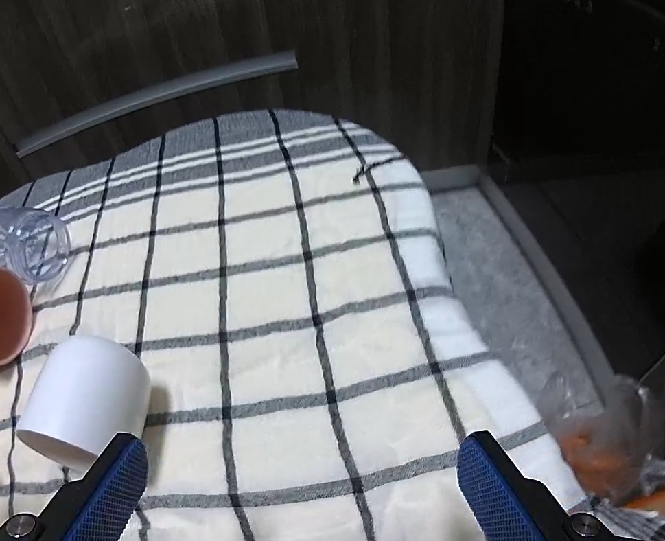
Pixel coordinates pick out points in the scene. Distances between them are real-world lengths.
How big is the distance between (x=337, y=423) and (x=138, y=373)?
108 millimetres

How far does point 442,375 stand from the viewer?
0.224 meters

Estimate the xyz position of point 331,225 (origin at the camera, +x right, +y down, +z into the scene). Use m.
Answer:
(-0.001, -0.033, 0.310)

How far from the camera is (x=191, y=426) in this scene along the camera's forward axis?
8.50 inches

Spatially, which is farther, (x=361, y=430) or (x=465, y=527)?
(x=361, y=430)

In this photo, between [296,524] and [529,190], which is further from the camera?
[529,190]

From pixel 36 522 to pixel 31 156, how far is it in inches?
34.64

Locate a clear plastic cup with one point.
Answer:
(15,244)

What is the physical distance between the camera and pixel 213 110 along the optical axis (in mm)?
745

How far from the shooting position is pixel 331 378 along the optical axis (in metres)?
0.229

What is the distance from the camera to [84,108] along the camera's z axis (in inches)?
25.88

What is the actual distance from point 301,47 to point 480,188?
57.1cm

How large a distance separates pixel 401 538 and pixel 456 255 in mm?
804

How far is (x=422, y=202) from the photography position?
0.321 metres

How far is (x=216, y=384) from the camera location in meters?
0.232

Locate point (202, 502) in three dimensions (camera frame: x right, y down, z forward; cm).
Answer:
(-6.6, 11.8, 18.6)

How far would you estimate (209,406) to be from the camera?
223 millimetres

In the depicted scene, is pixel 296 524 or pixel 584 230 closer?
pixel 296 524
